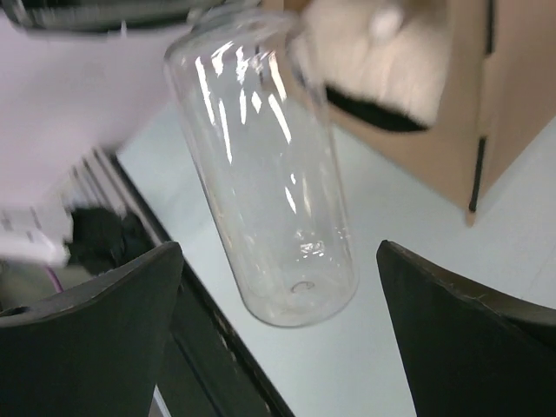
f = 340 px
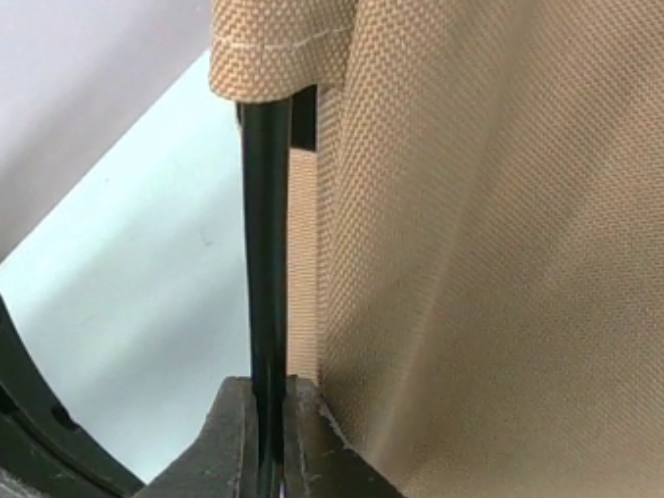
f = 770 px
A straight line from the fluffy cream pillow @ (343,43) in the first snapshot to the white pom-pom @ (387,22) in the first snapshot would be 3.2 in long.
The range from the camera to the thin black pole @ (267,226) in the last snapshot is 4.5 in.
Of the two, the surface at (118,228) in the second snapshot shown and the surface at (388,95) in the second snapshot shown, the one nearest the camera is the surface at (388,95) in the second snapshot shown.
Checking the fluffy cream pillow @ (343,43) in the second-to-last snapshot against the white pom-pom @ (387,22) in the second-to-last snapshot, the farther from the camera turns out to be the fluffy cream pillow.
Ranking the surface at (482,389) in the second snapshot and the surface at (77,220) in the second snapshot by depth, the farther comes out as the surface at (77,220) in the second snapshot.
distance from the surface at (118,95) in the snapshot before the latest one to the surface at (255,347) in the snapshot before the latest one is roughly 21.9 in
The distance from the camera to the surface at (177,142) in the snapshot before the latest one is 25.8 in.
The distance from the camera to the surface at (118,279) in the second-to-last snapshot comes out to 3.9 in.
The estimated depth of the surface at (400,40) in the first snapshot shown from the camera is 16.4 in.
